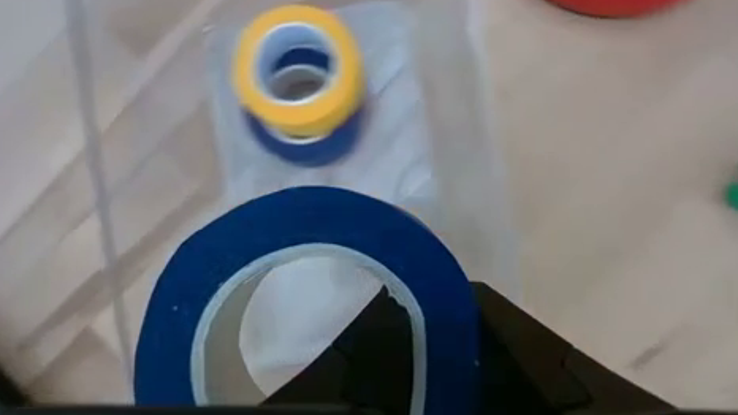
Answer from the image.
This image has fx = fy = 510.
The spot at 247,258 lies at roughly 9.7 cm from the camera.
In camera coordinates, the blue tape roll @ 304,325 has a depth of 30.1 cm.
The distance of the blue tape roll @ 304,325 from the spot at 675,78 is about 25.9 cm.
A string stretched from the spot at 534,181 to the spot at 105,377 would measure 28.3 cm.
